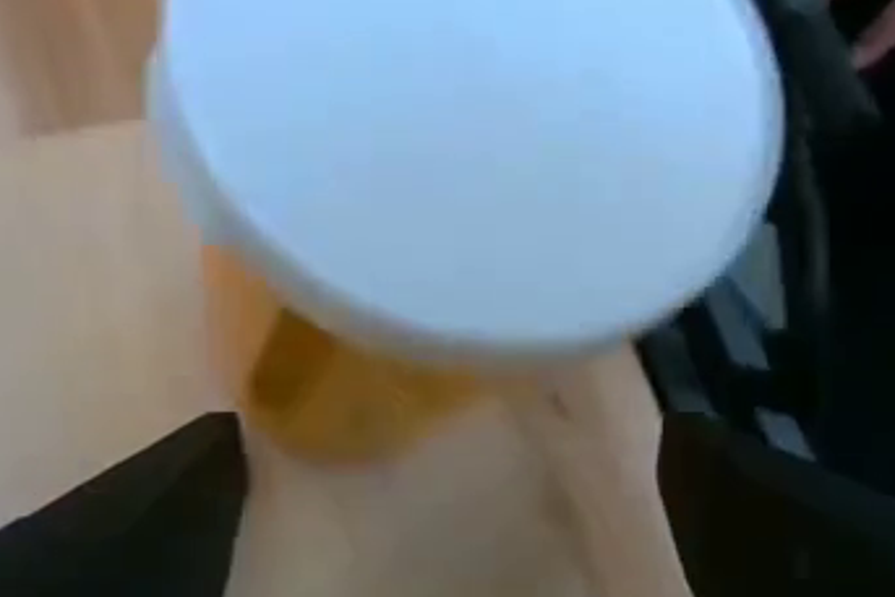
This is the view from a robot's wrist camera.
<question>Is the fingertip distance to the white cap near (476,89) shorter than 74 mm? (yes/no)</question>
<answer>yes</answer>
